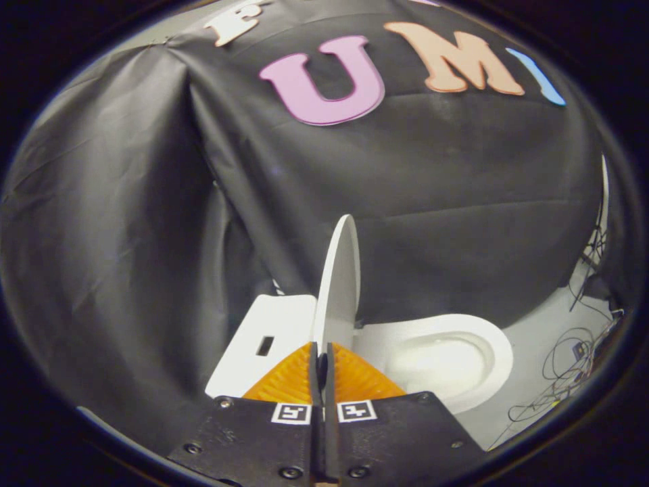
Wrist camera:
- How far would I have to move to get from the point at <368, 106> to the white oval toilet bowl located at <448, 358> in a straight line? Tell me briefly.
- Close to 69.9 cm.
- camera to the point at <485, 217> distance pls
Answer in a sentence.
- I'd say 45.8 cm.
- Let me know the depth of the white oval toilet bowl located at <448, 358>. Tell me briefly.
- About 38.0 cm.
- Does the point at <368, 106> lie beyond 20 cm of the camera? (yes/no)
- yes
- What's the camera depth reading for the point at <472, 362>? Tell me briefly.
- Close to 33.3 cm.
- distance camera the point at <276, 227>
Answer in a sentence.
- It's about 58.4 cm away.
- How much distance separates the camera from the point at <433, 340>? Tell me briefly.
- Approximately 43.2 cm.
